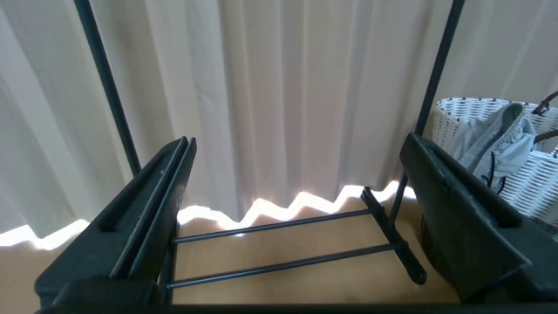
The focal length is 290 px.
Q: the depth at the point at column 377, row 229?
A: About 1011 millimetres
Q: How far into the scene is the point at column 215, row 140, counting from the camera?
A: About 823 millimetres
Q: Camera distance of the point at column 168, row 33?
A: About 729 millimetres
